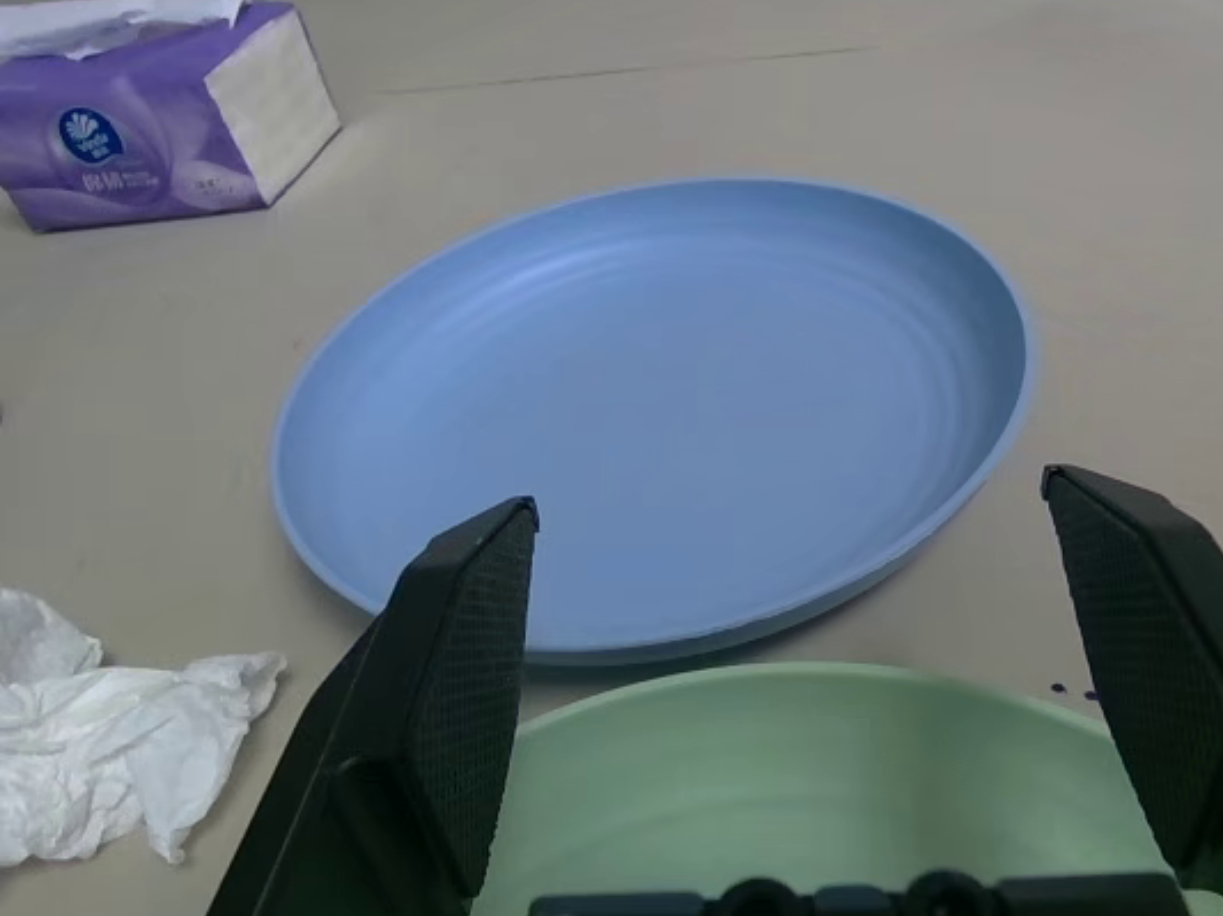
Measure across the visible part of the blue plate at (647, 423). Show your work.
Real size: about 18.7 cm
Edges: (273, 486), (1034, 359)
Size in pixels = sqrt((1034 - 273)^2 + (486 - 359)^2) = 772 px
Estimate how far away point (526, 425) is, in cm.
25.4
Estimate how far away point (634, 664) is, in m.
0.177
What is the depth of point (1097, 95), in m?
0.393
